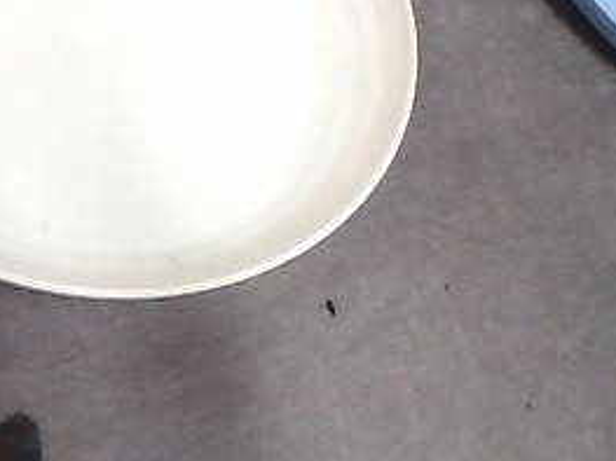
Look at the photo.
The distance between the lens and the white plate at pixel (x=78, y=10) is thirty-five centimetres.
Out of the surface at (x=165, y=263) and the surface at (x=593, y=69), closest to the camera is the surface at (x=165, y=263).
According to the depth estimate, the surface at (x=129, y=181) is thirty-three centimetres from the camera.
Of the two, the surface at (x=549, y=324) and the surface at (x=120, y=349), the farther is the surface at (x=549, y=324).
